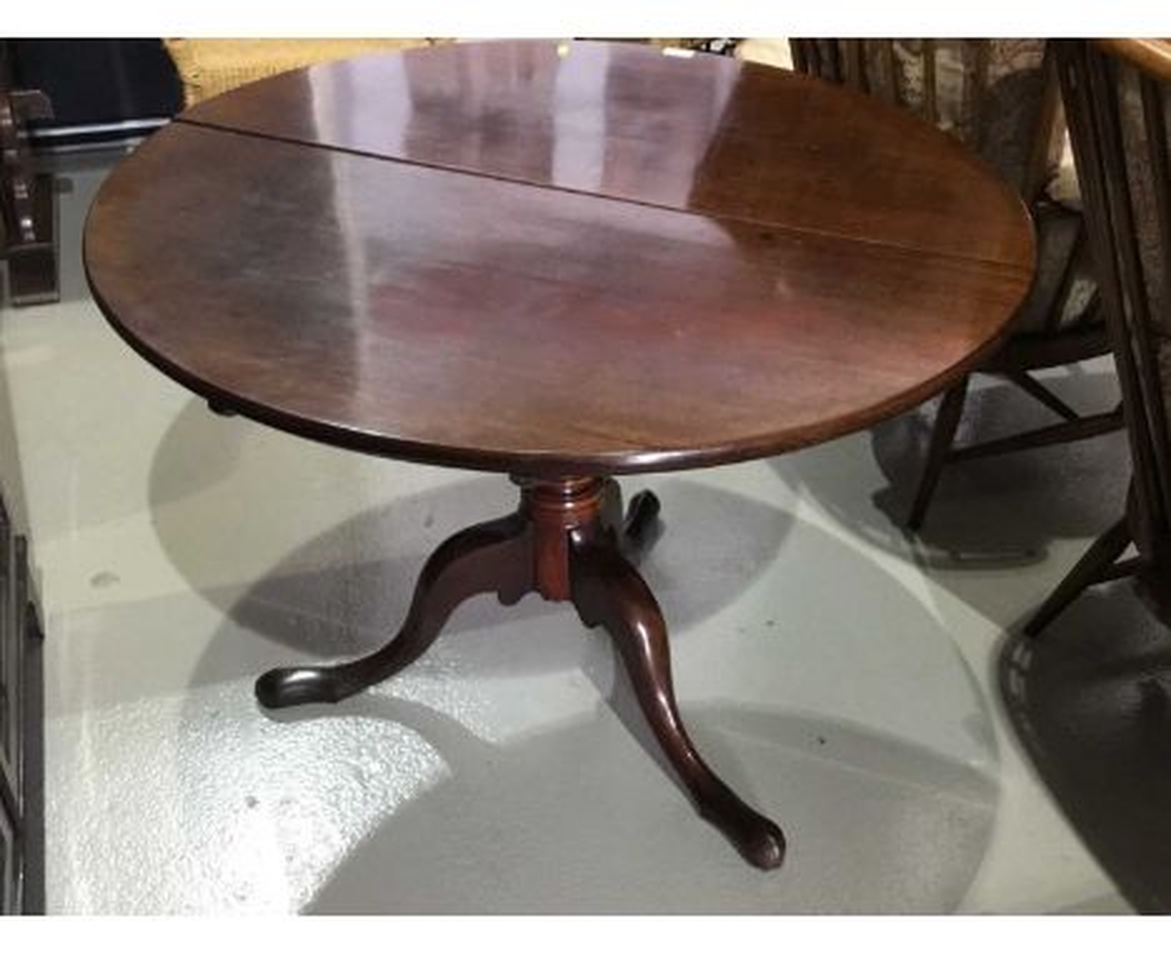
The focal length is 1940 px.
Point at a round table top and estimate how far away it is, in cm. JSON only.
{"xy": [559, 254], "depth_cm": 222.8}
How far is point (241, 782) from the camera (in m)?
2.654
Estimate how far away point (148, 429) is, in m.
3.338
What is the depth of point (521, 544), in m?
2.640
